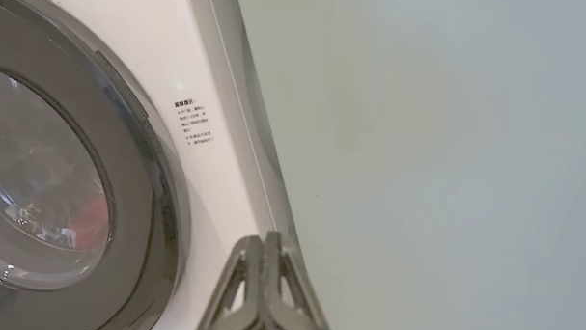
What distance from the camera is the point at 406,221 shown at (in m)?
0.509

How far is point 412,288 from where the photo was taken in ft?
1.784

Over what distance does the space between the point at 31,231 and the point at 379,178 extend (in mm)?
468

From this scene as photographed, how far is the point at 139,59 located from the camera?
18.21 inches

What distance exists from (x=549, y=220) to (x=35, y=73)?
543 mm

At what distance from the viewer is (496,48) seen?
0.429m

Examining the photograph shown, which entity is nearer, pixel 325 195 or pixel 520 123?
pixel 520 123

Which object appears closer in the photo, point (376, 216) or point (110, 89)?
point (110, 89)

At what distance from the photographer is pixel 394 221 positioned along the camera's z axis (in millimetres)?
511

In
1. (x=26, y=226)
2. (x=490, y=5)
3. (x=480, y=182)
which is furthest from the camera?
(x=26, y=226)

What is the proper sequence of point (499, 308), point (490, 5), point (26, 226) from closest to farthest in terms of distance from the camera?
point (490, 5) → point (499, 308) → point (26, 226)

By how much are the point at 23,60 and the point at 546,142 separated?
0.516 meters

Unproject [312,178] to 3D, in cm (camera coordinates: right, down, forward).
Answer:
(2.0, 1.4, 50.1)

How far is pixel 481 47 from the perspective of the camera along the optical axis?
1.411 ft

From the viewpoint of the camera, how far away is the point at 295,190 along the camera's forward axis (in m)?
0.509

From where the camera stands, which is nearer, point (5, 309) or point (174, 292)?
point (174, 292)

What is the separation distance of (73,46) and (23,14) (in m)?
0.057

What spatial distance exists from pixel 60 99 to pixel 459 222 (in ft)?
1.421

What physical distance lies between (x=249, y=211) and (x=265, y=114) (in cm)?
11.3

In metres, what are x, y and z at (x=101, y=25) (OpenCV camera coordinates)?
(-0.188, -0.138, 0.454)

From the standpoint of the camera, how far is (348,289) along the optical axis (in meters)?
0.555

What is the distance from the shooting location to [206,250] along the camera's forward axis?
0.552m

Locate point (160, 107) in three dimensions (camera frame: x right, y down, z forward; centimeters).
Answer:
(-13.7, -5.9, 48.0)
